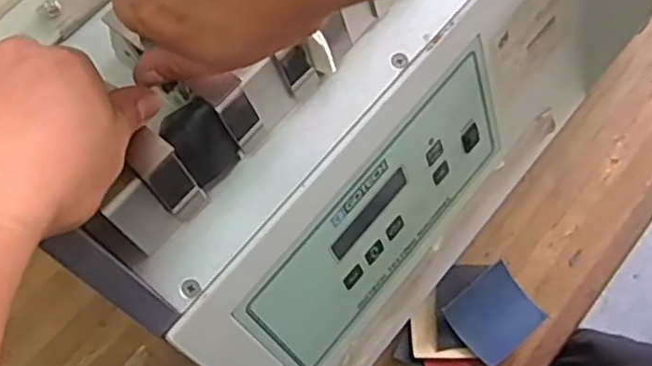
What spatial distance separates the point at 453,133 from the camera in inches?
18.49

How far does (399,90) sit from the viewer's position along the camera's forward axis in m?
0.40

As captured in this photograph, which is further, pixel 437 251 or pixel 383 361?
pixel 383 361

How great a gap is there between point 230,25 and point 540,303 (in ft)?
1.44

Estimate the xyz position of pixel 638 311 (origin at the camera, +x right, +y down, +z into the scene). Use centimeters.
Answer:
(63.0, 25.9, 137.4)

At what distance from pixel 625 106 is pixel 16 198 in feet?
1.96

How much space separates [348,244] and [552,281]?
0.27m

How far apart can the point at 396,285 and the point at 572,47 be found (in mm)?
237

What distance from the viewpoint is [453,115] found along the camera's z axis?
1.511 feet

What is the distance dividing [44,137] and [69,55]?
0.05 meters

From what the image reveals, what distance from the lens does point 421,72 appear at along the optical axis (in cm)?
40.5

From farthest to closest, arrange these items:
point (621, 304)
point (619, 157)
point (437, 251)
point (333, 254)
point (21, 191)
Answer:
point (621, 304), point (619, 157), point (437, 251), point (333, 254), point (21, 191)

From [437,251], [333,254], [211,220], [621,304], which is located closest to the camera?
[211,220]

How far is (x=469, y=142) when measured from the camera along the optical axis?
480 mm

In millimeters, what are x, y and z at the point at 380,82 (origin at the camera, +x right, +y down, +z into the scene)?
(32, -58, 399)

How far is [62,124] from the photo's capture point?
25.0 centimetres

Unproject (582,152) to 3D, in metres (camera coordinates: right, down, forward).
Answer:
(0.245, -0.029, 0.650)

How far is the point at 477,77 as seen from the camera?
45.7cm

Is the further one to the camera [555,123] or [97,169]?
[555,123]

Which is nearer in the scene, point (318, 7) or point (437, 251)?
point (318, 7)

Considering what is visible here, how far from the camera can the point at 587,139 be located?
25.80 inches

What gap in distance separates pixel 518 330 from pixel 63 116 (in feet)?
1.46

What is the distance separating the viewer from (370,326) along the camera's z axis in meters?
0.50
